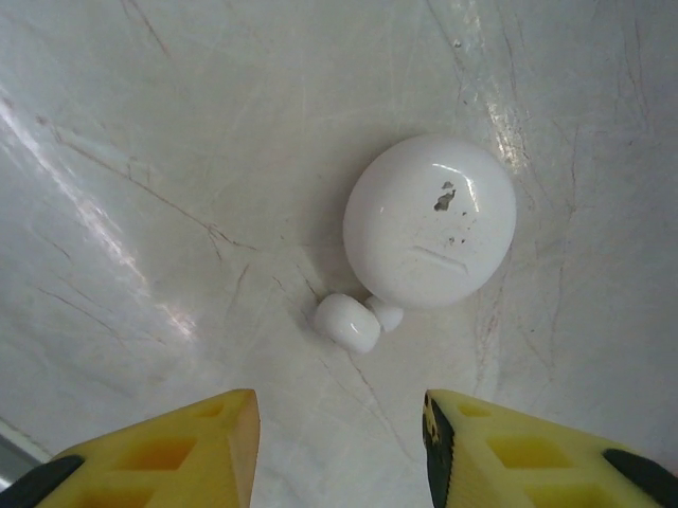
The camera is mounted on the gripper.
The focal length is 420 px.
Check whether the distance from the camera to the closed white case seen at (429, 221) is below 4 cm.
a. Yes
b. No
b
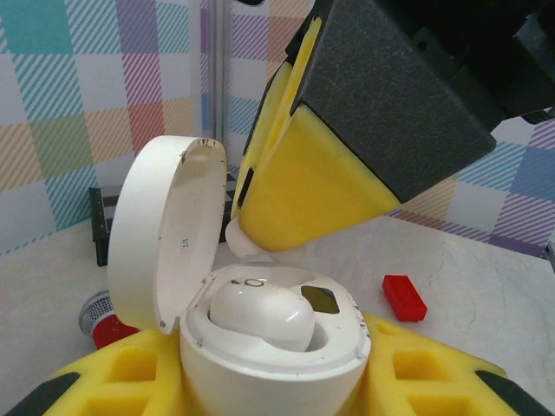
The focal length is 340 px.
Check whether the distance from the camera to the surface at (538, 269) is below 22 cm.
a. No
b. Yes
a
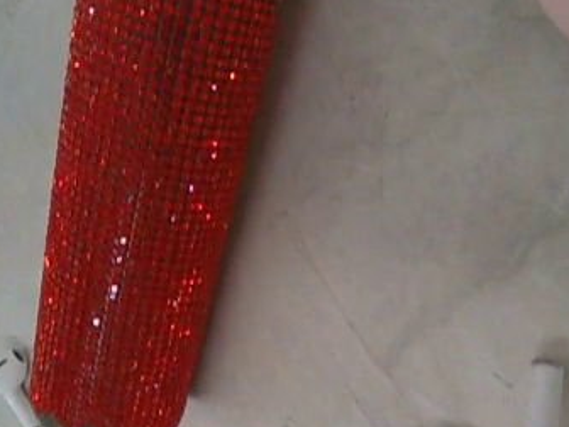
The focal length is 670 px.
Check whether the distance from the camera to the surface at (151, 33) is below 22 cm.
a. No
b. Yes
b
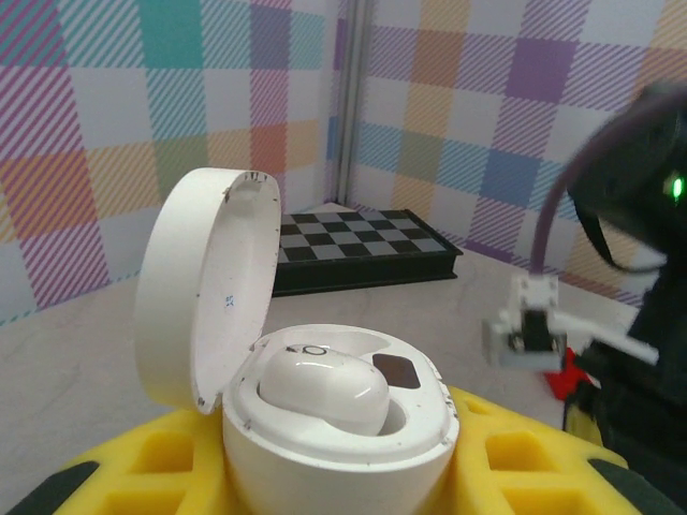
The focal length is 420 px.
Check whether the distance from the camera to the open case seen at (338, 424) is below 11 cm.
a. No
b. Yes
b
